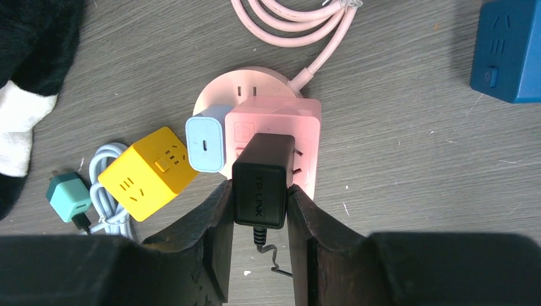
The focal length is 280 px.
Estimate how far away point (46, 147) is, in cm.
33.1
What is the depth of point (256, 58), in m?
0.24
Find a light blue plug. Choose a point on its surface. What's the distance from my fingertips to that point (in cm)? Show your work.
Where the fingertips would meet: at (261, 189), depth: about 14.9 cm
Light blue plug: at (205, 124), depth: about 19.4 cm
Ahead = object depth - fingertip depth = 19.4 - 14.9 = 4.5 cm
Right of the fingertips: about -4.0 cm
Down from the fingertips: about -4.0 cm
Total distance = sqrt(ahead^2 + right^2 + down^2) = sqrt(4.5^2 + (-4.0)^2 + (-4.0)^2) = 7.2 cm
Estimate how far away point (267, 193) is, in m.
0.13
